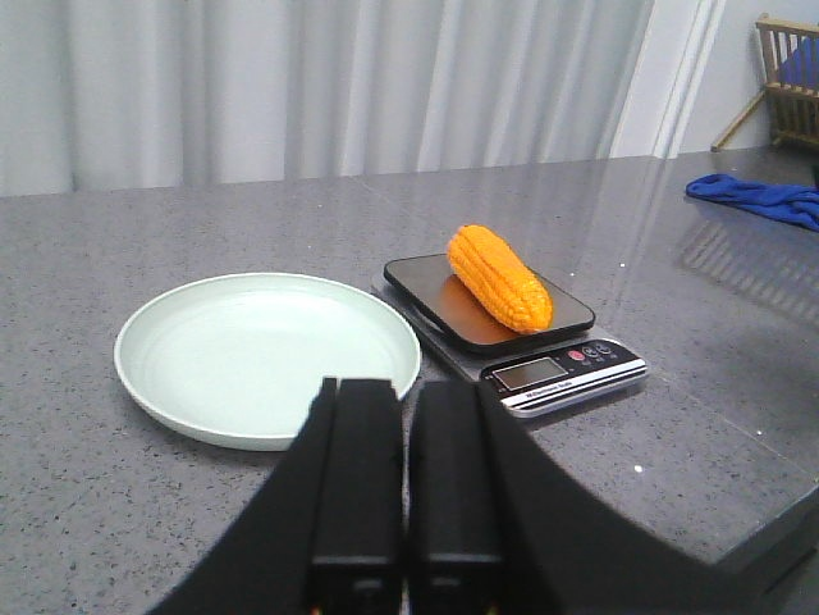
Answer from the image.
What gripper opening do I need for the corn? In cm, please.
4.4
